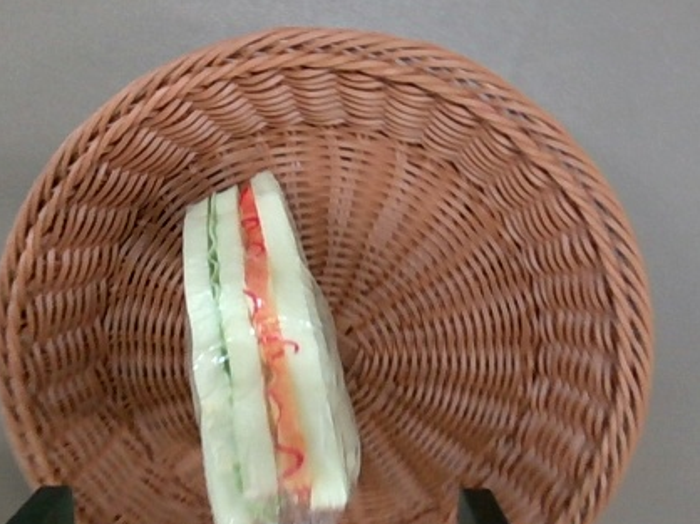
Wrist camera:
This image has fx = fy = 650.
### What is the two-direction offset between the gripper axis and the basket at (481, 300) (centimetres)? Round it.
Right by 9 centimetres, up by 2 centimetres

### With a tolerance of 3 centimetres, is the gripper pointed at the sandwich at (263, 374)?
Yes

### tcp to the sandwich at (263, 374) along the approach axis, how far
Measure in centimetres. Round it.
8 centimetres

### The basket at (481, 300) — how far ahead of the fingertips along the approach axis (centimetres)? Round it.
16 centimetres

